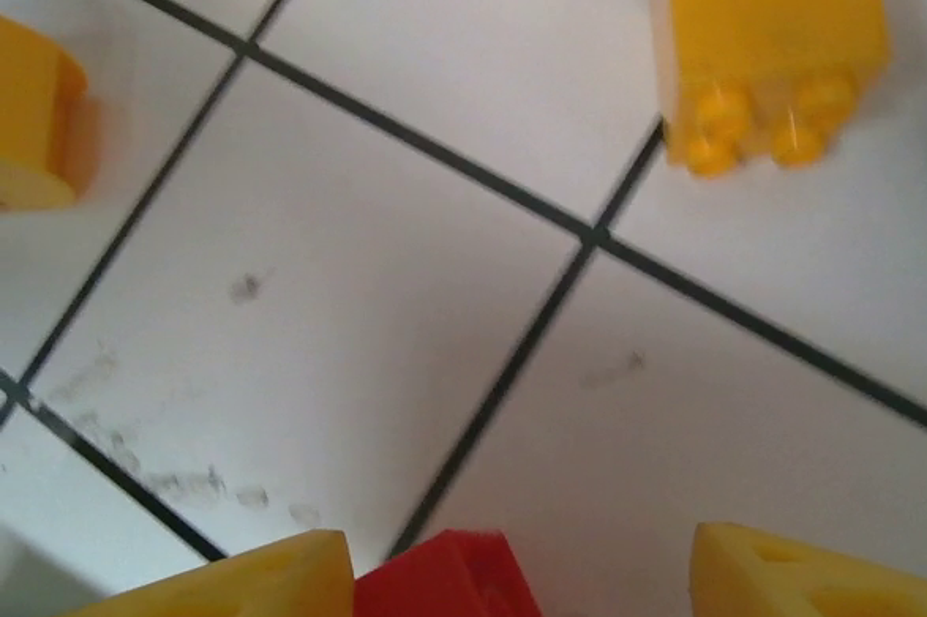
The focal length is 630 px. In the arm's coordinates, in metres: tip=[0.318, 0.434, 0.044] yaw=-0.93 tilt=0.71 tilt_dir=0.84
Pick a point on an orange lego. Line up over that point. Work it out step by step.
Orange lego: pixel (769, 33)
Where the gripper would land: (543, 542)
Error right in the image ~ 0.043 m
Error up in the image ~ 0.080 m
Image right, in the arm's axes = (cos(yaw), sin(yaw)) = (cos(-0.93), sin(-0.93)) = (0.598, -0.802)
Image up, in the arm's axes = (-sin(yaw), cos(yaw)) = (0.802, 0.598)
Move = error right * image right + error up * image up = 0.043 * (0.598, -0.802) + 0.080 * (0.802, 0.598) = (0.090, 0.013) m
Target = tip + move = (0.318, 0.434) + (0.090, 0.013) = (0.408, 0.447) m
Distance to move = sqrt(0.090**2 + 0.013**2) = 0.091 m
Lined up before the move (within 0.02 m)? 0.091 >= 0.02, so no
